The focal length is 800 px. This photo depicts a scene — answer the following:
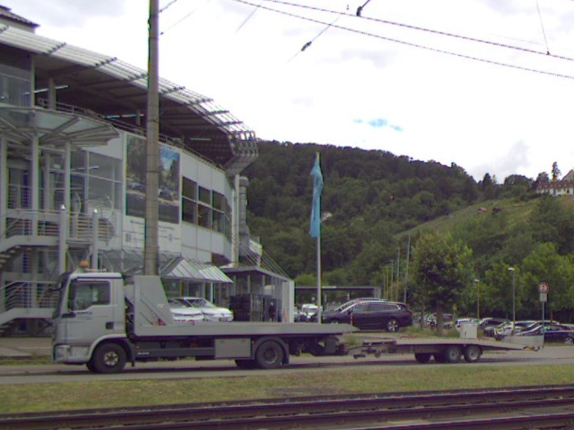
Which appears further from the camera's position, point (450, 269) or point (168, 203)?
point (168, 203)

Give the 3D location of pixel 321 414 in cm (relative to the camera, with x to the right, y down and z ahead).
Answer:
(44, 251, 1033)

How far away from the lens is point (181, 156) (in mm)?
46143

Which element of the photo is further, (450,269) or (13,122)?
(450,269)

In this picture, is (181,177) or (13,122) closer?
(13,122)

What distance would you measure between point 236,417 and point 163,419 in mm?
869

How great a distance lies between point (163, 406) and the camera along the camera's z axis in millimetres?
11182

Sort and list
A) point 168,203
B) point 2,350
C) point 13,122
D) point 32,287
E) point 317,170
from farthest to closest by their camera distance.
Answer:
point 168,203 > point 13,122 > point 32,287 > point 317,170 > point 2,350

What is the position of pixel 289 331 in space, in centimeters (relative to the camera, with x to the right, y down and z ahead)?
(10, 328, 2324)

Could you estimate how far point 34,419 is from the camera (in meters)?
10.6

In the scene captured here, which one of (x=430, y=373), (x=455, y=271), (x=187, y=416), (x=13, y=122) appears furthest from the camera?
(x=455, y=271)

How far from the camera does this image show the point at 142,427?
377 inches

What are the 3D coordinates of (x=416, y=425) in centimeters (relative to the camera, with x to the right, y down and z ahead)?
(150, 237, 908)

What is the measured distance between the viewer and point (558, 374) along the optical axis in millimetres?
14640

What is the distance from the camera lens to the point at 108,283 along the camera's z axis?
69.7 ft

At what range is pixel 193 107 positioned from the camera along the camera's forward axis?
158 feet

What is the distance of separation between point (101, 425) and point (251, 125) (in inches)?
1725

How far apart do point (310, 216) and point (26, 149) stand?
14.6m

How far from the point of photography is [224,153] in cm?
6186

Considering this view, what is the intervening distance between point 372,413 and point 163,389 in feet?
12.7

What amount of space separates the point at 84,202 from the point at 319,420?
3130 centimetres

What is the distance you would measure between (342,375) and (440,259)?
80.9ft

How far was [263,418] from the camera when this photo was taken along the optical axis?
10112mm
